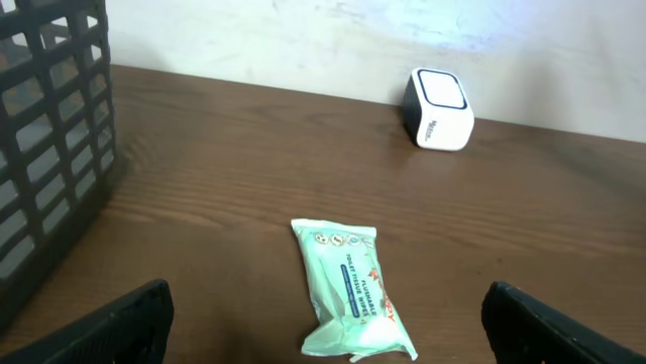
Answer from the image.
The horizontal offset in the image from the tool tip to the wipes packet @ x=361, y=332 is 0.026 meters to the right.
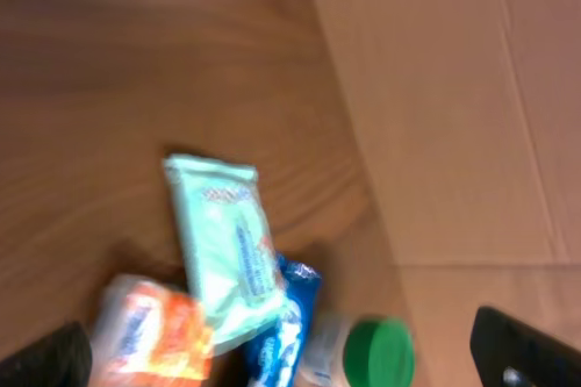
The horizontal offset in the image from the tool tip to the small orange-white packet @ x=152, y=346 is 0.072 meters to the left.
